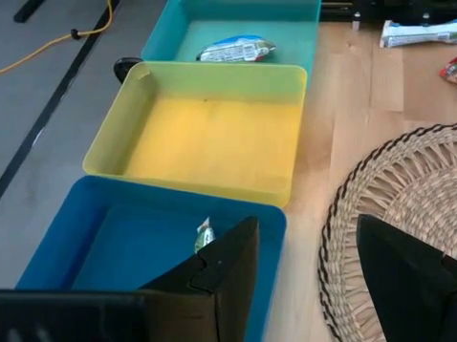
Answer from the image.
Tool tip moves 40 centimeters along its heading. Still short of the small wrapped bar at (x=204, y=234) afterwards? No.
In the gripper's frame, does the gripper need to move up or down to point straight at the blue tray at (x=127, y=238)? down
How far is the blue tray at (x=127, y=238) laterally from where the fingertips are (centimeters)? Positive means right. -19.5
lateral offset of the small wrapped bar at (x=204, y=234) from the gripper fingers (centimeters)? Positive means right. -9.0
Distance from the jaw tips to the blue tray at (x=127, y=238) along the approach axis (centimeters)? 24.3
